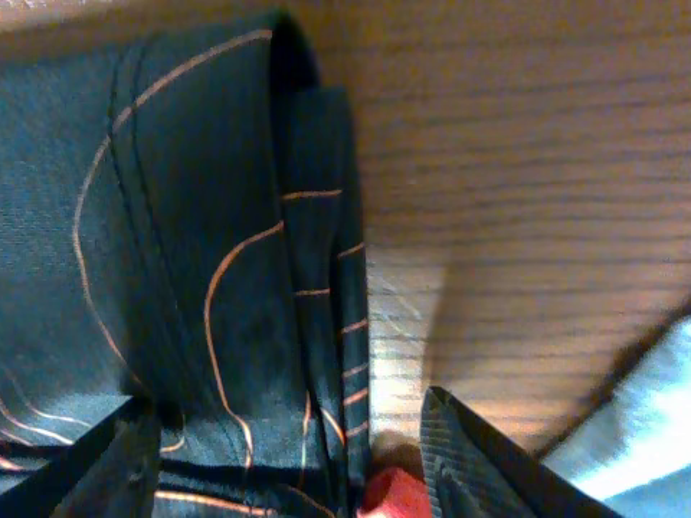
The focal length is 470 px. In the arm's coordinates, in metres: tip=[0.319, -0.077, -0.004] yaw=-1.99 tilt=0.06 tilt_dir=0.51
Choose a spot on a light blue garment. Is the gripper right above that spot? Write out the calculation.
Light blue garment: at (657, 455)
Going straight down, the gripper lands at: (285, 428)
Gap right in the picture ≈ 0.070 m
Gap up in the picture ≈ 0.000 m
Picture right, in the arm's axes = (cos(yaw), sin(yaw)) = (cos(-1.99), sin(-1.99)) = (-0.407, -0.913)
Picture up, in the arm's axes = (-sin(yaw), cos(yaw)) = (0.913, -0.407)
Move = gap right × picture right + gap up × picture up = 0.070 × (-0.407, -0.913) + 0.000 × (0.913, -0.407) = (-0.028, -0.064) m
Goal = tip + move = (0.319, -0.077) + (-0.028, -0.064) = (0.291, -0.141) m
Distance to move = √((-0.028)² + (-0.064)²) = 0.070 m
Lined up (within 0.02 m)? 0.070 ≥ 0.02, so no
